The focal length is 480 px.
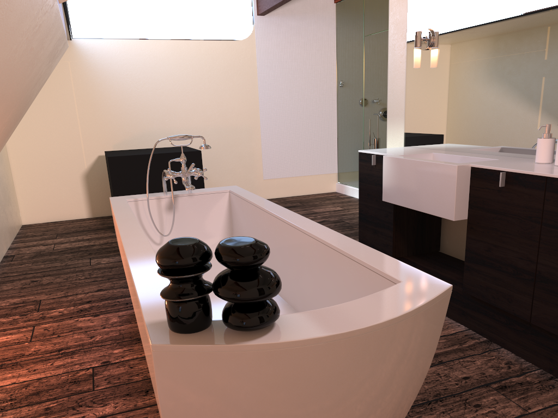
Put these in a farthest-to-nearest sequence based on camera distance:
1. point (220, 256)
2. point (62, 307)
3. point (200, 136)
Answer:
point (62, 307), point (200, 136), point (220, 256)

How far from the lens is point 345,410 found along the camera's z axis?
3.96 feet

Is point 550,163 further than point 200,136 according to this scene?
No

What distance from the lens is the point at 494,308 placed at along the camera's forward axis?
229 cm

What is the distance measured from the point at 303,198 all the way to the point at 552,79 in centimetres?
413

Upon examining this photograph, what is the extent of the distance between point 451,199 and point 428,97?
1.01m

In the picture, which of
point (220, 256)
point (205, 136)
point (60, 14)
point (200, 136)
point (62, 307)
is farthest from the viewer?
point (205, 136)

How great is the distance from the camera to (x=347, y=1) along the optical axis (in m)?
5.79

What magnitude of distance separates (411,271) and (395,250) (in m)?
1.61

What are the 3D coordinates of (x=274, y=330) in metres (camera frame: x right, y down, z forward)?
(-0.01, 0.23, 1.08)

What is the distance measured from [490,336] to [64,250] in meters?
3.49

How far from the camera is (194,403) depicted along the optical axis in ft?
3.68

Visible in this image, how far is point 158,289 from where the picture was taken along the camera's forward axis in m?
1.36

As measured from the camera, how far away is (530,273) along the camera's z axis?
2032 millimetres

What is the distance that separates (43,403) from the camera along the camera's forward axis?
2000 mm

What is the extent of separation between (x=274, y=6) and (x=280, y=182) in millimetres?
2086

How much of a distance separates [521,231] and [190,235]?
181 centimetres

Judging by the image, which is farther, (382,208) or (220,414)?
(382,208)

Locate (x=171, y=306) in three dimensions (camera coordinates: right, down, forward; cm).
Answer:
(-24, 17, 106)

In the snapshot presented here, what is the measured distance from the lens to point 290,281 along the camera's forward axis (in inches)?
85.2

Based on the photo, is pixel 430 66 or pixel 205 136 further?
pixel 205 136

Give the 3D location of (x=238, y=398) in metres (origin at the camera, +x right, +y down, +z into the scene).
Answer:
(-0.09, 0.39, 1.11)

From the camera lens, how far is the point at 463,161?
2618mm
